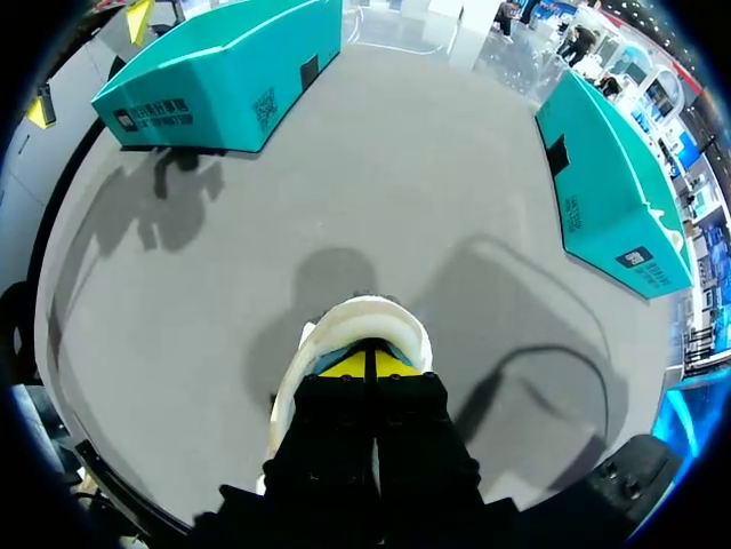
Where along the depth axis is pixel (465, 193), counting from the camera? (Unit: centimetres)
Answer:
24.7 cm
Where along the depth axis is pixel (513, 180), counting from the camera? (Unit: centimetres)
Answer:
26.4 cm
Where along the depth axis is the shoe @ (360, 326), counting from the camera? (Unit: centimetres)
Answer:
10.4 cm
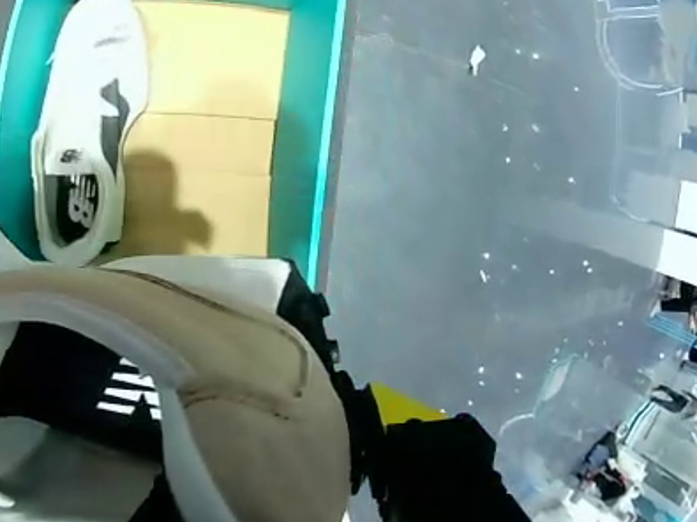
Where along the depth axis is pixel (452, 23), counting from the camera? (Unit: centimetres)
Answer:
48.7 cm
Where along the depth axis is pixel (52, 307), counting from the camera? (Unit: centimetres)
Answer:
6.7 cm
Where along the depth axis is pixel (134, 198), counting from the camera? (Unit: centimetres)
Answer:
37.3 cm
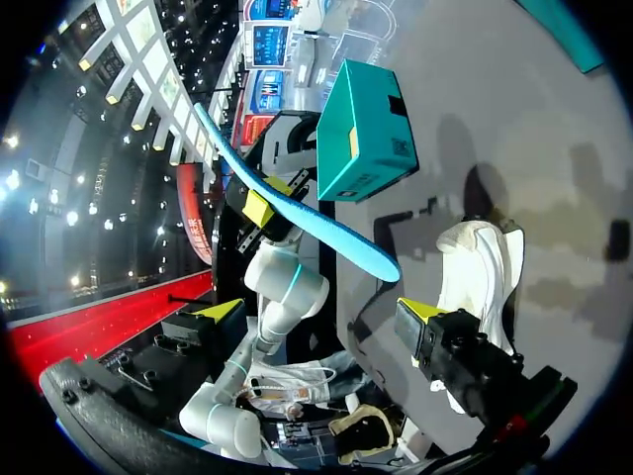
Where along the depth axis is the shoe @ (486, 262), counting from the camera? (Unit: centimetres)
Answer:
16.4 cm
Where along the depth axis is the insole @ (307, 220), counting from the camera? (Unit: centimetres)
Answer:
16.0 cm
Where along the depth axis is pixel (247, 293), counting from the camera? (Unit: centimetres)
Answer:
258.5 cm
